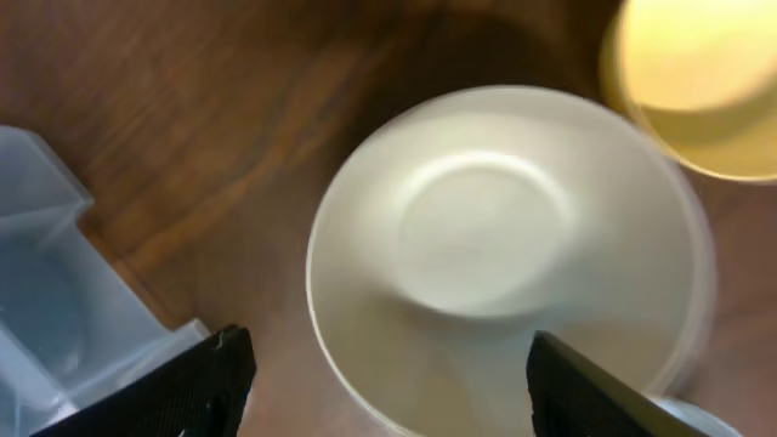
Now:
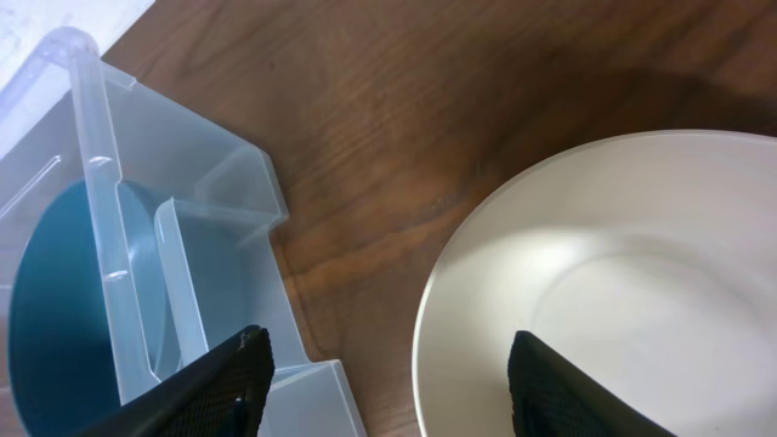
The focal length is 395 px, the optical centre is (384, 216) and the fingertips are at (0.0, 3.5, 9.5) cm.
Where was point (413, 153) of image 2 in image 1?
[210, 109]
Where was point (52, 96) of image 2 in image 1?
out of view
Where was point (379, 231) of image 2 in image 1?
[198, 194]
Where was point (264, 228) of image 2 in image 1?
[68, 220]
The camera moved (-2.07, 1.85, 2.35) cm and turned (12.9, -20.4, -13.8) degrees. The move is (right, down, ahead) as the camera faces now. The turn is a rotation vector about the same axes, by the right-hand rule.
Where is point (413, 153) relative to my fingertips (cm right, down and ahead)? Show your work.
Match in image 1: (210, 109)
Lens distortion: small
Without the rotation = (210, 109) rotated by (-12.9, 20.4, 13.8) degrees = (380, 187)
Parallax in y = 187 - 153 = 34 px
Pixels from centre = 187 - 216 = -29 px
Depth = (focal length * move down - pixels from centre * move ahead) / parallax = (395 * 1.85 - (-29) * 2.35) / 34 = (730.75 - (-68.15)) / 34 = 798.9 / 34 = 23.5 cm
Right of the camera = (x - centre x) * depth / focal length = (413 - 384) * 23.5 / 395 = 1.7 cm
Down from the camera = (y - centre y) * depth / focal length = (153 - 216) * 23.5 / 395 = -3.7 cm
From the fingertips = (right, down, depth) - fingertips = (1.7, -3.7, 23.5) - (0.0, 3.5, 9.5) = (1.7, -7.2, 14.0) cm
Between the fingers? no
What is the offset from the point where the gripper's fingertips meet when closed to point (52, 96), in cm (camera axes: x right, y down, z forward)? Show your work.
Match in image 1: out of view, so can't triangulate
Estimated depth: about 19.9 cm
Right of the camera: about -16.9 cm
Down from the camera: about -6.1 cm
From the fingertips = (right, down, depth) - fingertips = (-16.9, -6.1, 19.9) - (0.0, 3.5, 9.5) = (-16.9, -9.6, 10.4) cm
Between the fingers? no
